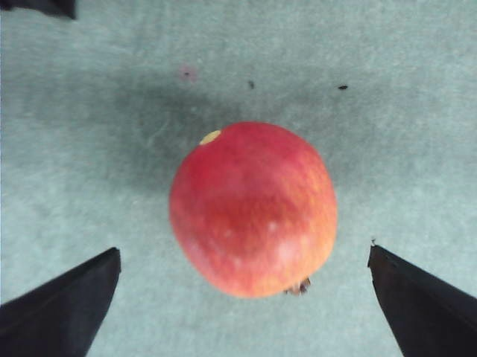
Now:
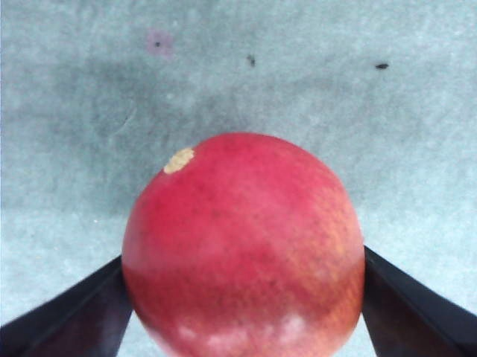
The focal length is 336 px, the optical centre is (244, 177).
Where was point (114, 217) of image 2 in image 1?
[149, 200]
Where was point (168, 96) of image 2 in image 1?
[193, 109]
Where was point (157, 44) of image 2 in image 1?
[187, 73]
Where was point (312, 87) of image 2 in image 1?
[294, 102]
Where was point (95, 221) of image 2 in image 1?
[134, 202]
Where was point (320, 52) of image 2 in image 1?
[299, 78]
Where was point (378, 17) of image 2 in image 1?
[337, 55]
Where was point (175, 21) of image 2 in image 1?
[199, 59]
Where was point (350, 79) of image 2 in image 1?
[321, 97]
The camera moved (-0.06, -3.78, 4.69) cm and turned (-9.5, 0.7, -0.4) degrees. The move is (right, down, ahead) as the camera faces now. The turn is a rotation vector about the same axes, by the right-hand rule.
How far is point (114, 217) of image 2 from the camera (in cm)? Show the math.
In image 1: (149, 200)
Lens distortion: small
Corrected for the turn = (149, 200) rotated by (9.5, -0.7, 0.4) degrees = (144, 143)
Parallax in y = 143 - 217 = -74 px
Pixels from centre = 143 - 177 = -34 px
Depth = (focal length * move down - pixels from centre * move ahead) / parallax = (336 * (-3.78) - (-34) * 4.69) / (-74) = (-1270.08 - (-159.46)) / (-74) = -1110.62 / (-74) = 15.0 cm
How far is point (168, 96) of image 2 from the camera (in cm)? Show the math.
In image 1: (193, 109)
Lens distortion: small
Corrected for the turn = (193, 109) rotated by (9.5, -0.7, 0.4) degrees = (187, 48)
Parallax in y = 48 - 96 = -48 px
Pixels from centre = 48 - 177 = -129 px
Depth = (focal length * move down - pixels from centre * move ahead) / parallax = (336 * (-3.78) - (-129) * 4.69) / (-48) = (-1270.08 - (-605.01)) / (-48) = -665.07 / (-48) = 13.9 cm
